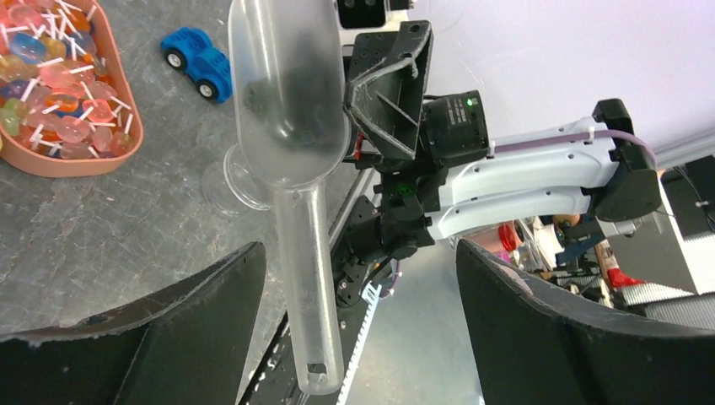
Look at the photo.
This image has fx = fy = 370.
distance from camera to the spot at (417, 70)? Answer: 25.2cm
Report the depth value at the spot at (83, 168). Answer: 30.9cm
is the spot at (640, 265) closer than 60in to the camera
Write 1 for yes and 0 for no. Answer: 1
